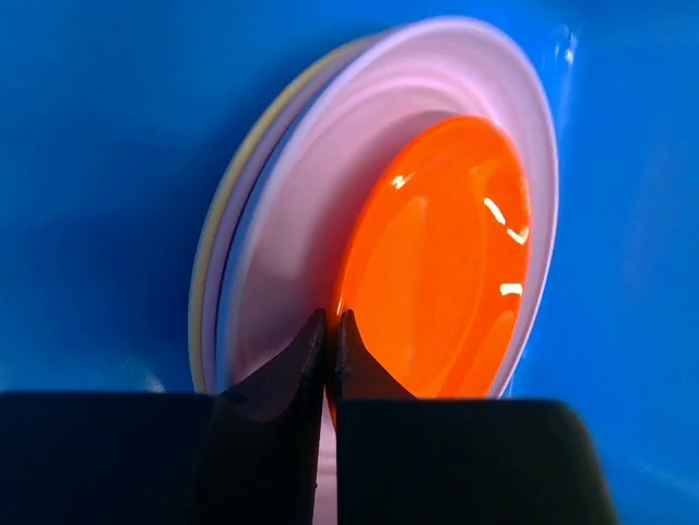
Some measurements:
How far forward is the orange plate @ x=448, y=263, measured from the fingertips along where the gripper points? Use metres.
approximately 0.050 metres
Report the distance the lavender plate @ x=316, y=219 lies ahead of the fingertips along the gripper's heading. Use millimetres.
approximately 29 millimetres
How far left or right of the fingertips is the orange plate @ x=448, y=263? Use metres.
right by 0.053 metres
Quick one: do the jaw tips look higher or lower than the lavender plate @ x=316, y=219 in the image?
lower
